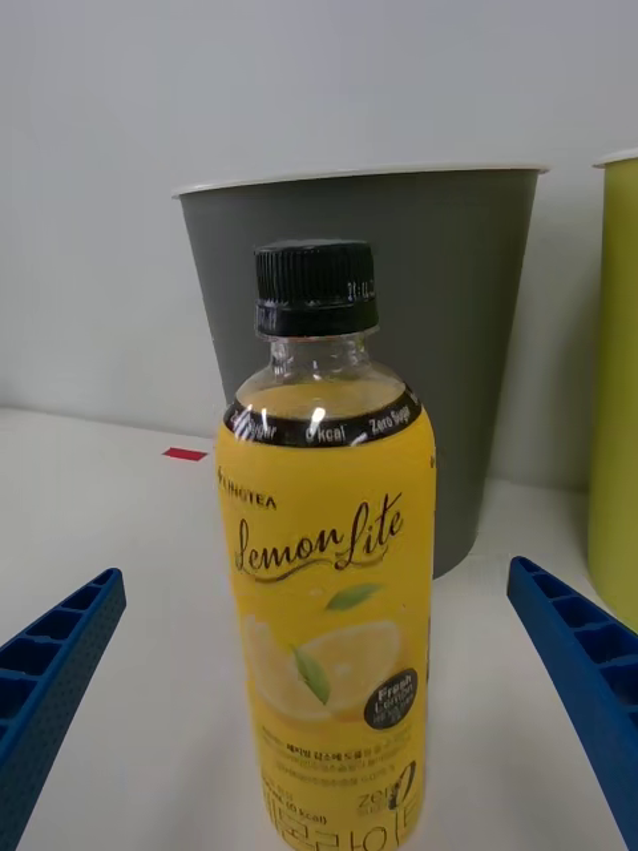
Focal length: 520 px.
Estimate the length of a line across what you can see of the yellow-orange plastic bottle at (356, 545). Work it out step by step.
Physical size ≈ 5.8 cm
Opposite edges: (226, 545), (433, 545)
Apparent size = 433 - 226 = 207 px
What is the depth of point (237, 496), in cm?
13.0
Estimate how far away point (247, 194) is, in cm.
22.6
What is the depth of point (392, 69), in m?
0.345
